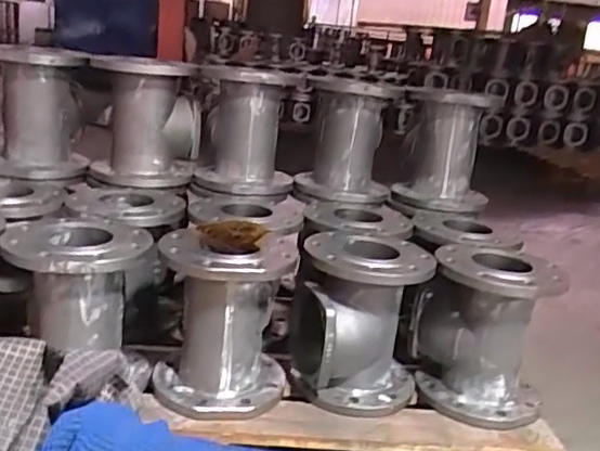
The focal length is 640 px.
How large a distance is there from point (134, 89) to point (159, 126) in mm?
105

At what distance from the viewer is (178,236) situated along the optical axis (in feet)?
3.420

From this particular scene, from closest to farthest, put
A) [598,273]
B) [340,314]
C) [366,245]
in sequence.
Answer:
1. [340,314]
2. [366,245]
3. [598,273]

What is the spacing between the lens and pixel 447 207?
131.6 centimetres

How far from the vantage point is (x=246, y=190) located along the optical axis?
1.309 meters

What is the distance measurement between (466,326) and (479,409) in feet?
0.441

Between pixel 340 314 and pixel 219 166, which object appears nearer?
pixel 340 314

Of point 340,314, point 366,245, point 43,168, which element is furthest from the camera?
point 43,168

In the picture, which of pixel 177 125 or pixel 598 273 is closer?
pixel 177 125

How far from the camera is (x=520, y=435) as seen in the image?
39.59 inches

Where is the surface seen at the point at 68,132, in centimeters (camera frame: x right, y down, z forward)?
(-50.9, -20.4, 141.2)

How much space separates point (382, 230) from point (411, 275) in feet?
0.659

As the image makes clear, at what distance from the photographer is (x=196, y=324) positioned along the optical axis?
40.77 inches

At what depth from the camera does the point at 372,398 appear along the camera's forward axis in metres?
1.038

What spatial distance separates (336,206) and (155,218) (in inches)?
14.51

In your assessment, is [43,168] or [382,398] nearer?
[382,398]

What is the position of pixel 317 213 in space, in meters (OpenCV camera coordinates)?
(0.035, -0.024, 1.242)

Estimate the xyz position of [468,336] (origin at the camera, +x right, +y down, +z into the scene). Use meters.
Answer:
(0.275, 0.181, 1.048)

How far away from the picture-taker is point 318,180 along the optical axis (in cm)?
135.4

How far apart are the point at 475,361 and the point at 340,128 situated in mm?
530

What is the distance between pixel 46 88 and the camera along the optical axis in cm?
128.0

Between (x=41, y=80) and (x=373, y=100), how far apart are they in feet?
2.166

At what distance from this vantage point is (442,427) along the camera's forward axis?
1006 millimetres
